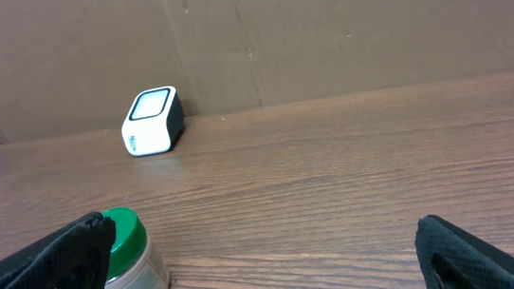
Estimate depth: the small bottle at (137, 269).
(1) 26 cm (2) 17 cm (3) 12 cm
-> 1
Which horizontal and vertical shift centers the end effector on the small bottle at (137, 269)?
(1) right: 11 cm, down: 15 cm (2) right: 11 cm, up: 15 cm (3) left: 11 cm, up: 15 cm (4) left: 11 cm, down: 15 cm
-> 4
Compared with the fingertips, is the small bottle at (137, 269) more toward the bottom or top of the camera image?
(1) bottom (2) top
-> 1
